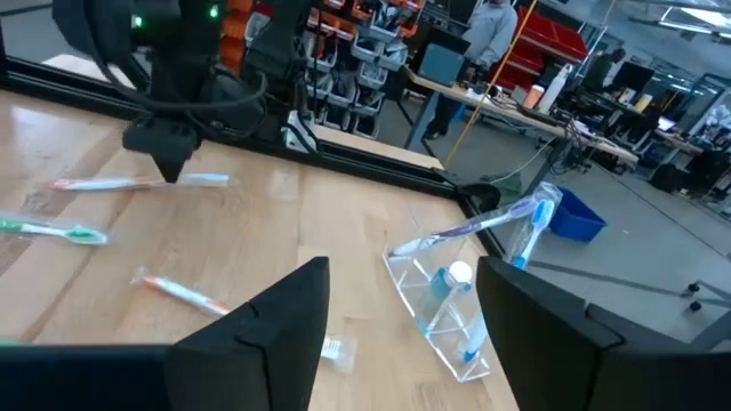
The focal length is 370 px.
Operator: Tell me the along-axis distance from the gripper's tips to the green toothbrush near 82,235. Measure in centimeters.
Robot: Approximately 20.2 cm
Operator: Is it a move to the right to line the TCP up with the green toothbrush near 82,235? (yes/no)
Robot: No
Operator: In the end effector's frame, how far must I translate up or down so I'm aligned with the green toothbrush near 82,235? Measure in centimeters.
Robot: Down: 8.3 cm
